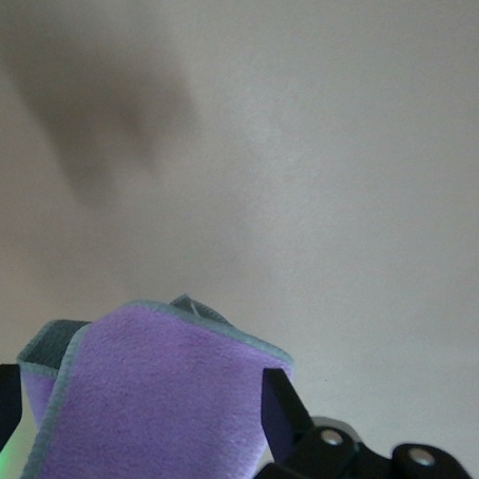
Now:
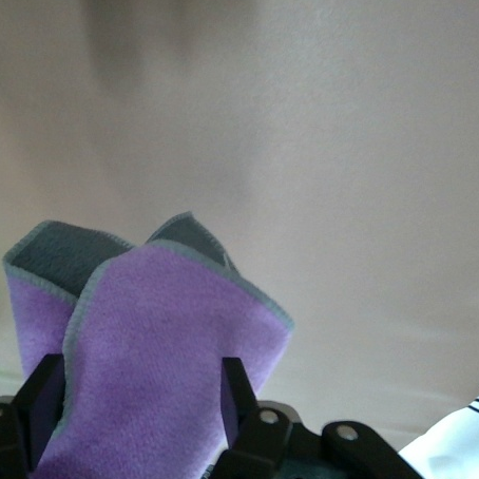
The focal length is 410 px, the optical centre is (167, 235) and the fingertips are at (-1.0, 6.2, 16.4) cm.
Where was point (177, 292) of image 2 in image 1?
[159, 346]
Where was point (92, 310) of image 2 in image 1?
[76, 374]
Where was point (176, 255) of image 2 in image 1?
[152, 312]
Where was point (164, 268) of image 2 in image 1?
[143, 325]
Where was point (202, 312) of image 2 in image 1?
[184, 361]
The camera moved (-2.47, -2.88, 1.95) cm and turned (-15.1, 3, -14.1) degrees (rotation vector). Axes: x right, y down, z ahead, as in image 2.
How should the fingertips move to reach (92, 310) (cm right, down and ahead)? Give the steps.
Match in image 1: (76, 374)
Lens distortion: small
With the camera's turn undone = (76, 374) rotated by (15.1, -3, 14.1) degrees = (41, 235)
Shift in y = 235 − 310 = -75 px
Pixels from centre = 235 − 235 = 0 px
Depth = (focal length × move down − pixels from centre × move ahead) ÷ shift = (410 × (-2.88) − 0 × 1.95) ÷ (-75) = (-1180.8 − 0) ÷ (-75) = -1180.8 ÷ (-75) = 15.7 cm
Right of the camera = (x − centre x) × depth ÷ focal length = (92 − 167) × 15.7 ÷ 410 = -2.9 cm
Down from the camera = (y − centre y) × depth ÷ focal length = (310 − 235) × 15.7 ÷ 410 = 2.9 cm
From the fingertips = (right, down, depth) − fingertips = (-2.9, 2.9, 15.7) − (-1.0, 6.2, 16.4) = (-1.9, -3.3, -0.7) cm
Between the fingers? no
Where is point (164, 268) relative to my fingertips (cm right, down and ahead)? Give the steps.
Match in image 1: (143, 325)
Lens distortion: small
With the camera's turn undone = (143, 325) rotated by (15.1, -3, 14.1) degrees = (114, 206)
Shift in y = 206 − 268 = -62 px
Pixels from centre = 206 − 235 = -29 px
Depth = (focal length × move down − pixels from centre × move ahead) ÷ shift = (410 × (-2.88) − (-29) × 1.95) ÷ (-62) = (-1180.8 − (-56.55)) ÷ (-62) = -1124.25 ÷ (-62) = 18.1 cm
Right of the camera = (x − centre x) × depth ÷ focal length = (164 − 167) × 18.1 ÷ 410 = -0.1 cm
Down from the camera = (y − centre y) × depth ÷ focal length = (268 − 235) × 18.1 ÷ 410 = 1.5 cm
From the fingertips = (right, down, depth) − fingertips = (-0.1, 1.5, 18.1) − (-1.0, 6.2, 16.4) = (0.9, -4.7, 1.7) cm
Between the fingers? no
